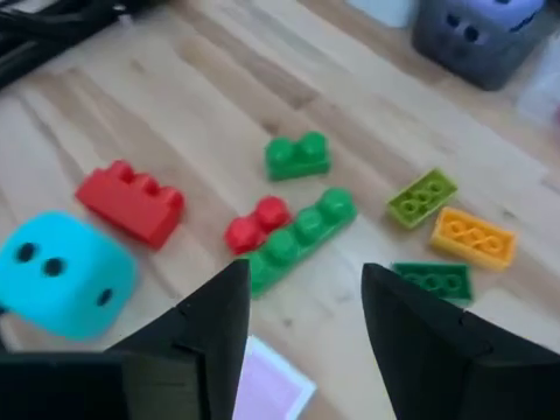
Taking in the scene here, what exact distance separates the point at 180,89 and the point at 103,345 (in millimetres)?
296

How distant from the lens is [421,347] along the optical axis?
7.2cm

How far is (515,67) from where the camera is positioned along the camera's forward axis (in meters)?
0.40

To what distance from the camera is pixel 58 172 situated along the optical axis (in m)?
0.41

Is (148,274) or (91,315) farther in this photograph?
(148,274)

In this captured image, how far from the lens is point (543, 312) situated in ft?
1.06

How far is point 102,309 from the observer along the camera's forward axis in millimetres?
306

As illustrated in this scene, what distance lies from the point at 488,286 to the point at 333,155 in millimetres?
190

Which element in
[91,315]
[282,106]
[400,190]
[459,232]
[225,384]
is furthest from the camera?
[282,106]

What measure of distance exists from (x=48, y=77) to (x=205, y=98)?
8.36 inches

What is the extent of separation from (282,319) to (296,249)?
6.2 centimetres

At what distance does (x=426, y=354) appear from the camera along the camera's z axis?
7.0 centimetres

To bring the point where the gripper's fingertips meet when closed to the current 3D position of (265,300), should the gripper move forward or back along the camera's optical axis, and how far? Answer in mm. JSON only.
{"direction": "forward", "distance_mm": 228}

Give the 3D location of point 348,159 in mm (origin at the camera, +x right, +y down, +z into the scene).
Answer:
(71, -53, 399)

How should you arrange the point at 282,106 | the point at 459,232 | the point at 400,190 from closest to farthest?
1. the point at 459,232
2. the point at 400,190
3. the point at 282,106

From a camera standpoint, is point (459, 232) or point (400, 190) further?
point (400, 190)

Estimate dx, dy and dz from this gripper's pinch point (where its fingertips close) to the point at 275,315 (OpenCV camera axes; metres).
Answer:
(-0.012, 0.073, 0.222)

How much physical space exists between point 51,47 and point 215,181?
299 mm

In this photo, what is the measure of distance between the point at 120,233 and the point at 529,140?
430 mm

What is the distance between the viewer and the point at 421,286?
314mm

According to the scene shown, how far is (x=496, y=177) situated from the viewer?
1.250 feet

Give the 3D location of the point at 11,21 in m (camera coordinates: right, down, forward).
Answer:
(-0.306, -0.214, 0.422)

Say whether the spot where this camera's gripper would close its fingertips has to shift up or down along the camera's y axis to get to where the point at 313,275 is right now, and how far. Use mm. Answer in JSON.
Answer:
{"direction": "down", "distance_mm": 41}

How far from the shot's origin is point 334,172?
39.3cm

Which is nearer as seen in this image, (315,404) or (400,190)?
(315,404)

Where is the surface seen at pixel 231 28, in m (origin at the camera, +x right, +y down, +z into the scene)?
(-0.064, -0.238, 0.496)

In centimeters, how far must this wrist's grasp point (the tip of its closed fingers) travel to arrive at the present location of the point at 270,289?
23.9
